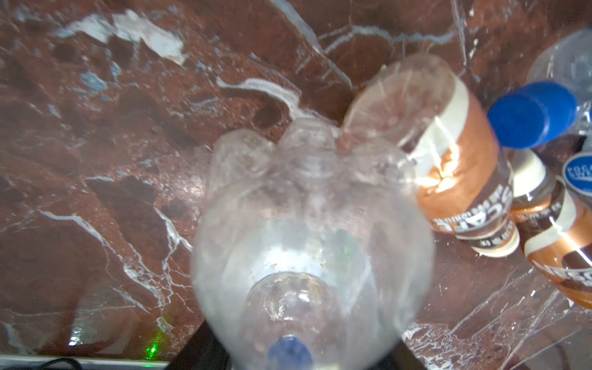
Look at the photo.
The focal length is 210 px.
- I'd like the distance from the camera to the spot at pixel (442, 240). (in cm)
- ~18.6 centimeters
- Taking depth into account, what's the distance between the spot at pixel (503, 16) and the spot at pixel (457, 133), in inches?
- ~4.4 inches
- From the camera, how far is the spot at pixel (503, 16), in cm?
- ~12.5 centimeters
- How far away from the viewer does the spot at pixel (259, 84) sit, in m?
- ~0.118 meters
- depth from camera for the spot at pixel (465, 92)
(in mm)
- ~75 millimeters
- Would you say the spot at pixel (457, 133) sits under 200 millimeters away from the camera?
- Yes
